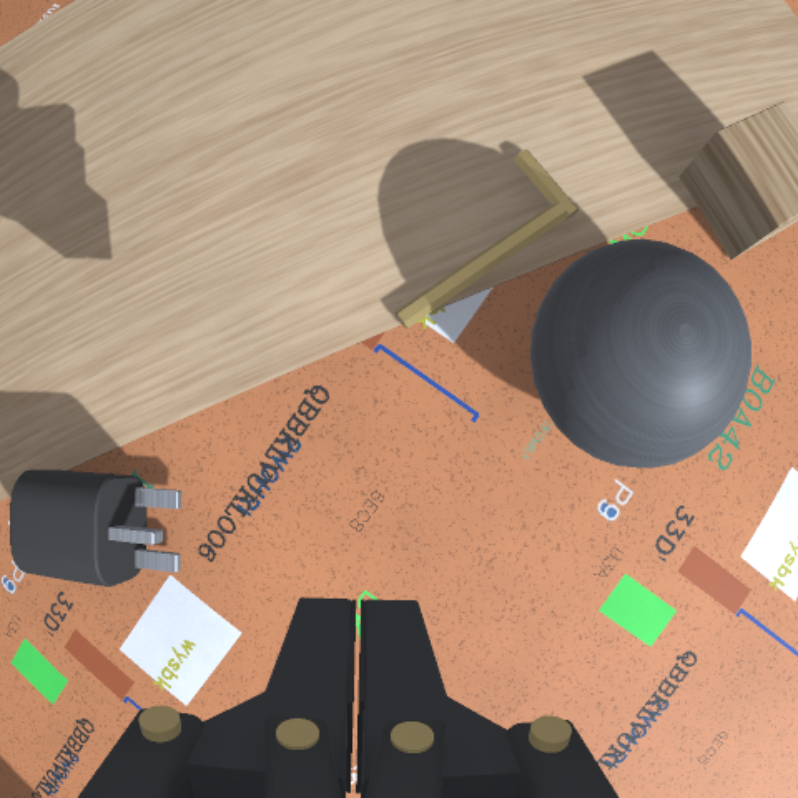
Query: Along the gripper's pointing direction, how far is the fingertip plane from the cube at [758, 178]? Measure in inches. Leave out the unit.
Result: 3.6
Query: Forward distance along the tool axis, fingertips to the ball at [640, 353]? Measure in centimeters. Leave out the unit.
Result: 5.4
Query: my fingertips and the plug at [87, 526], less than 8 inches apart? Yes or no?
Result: yes
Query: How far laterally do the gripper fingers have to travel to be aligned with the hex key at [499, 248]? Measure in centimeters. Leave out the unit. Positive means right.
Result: 4.6
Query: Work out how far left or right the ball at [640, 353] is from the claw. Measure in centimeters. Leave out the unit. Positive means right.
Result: 6.7
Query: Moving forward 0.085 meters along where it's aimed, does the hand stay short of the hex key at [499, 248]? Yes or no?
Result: yes
